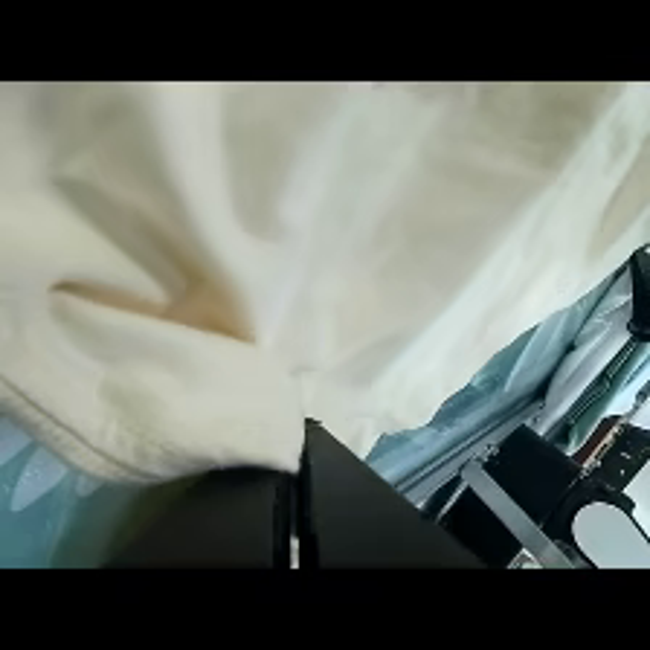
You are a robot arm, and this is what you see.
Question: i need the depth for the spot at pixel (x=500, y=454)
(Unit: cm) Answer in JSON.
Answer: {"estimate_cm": 62.9}

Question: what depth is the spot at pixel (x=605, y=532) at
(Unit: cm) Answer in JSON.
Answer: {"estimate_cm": 55.5}

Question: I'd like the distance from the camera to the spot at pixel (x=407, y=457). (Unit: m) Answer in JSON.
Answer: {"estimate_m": 0.454}

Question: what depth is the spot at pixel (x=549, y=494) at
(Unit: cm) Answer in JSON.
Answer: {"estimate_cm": 58.7}

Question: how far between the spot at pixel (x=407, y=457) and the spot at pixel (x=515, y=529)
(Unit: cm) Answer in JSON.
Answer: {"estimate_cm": 18.2}

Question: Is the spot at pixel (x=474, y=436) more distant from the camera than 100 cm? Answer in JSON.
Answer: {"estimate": false}

